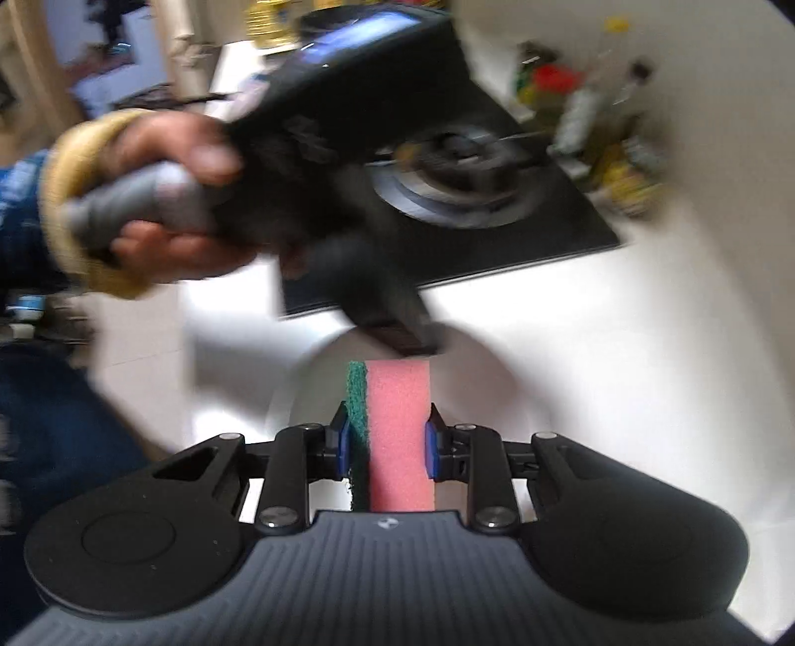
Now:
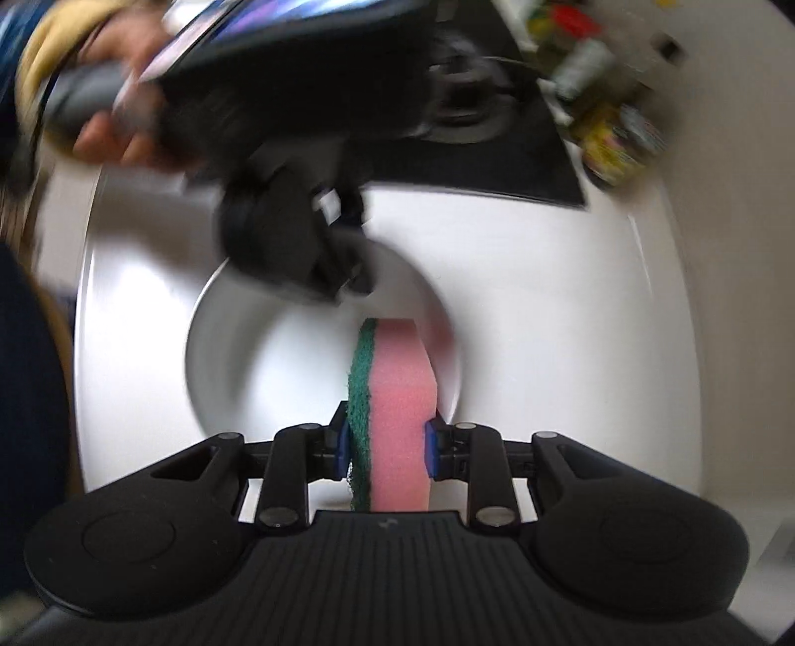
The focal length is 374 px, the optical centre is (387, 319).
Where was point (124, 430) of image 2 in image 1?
hidden
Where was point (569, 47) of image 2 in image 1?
[561, 105]
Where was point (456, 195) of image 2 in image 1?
[520, 268]
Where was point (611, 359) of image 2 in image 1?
[685, 363]
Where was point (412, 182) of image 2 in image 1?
[482, 267]
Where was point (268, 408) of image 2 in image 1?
hidden
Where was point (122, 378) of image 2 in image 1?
hidden
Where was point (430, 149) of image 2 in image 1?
[486, 236]
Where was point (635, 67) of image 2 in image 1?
[620, 103]
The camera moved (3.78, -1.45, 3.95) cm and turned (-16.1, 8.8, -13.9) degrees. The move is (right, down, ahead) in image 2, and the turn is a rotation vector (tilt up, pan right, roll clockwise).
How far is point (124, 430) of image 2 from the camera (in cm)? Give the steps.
In image 1: hidden, so can't triangulate
Depth ≈ 19.3 cm
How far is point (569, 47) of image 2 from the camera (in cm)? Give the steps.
In image 1: (561, 105)
Lens distortion: too large to triangulate
Depth ≈ 33.8 cm
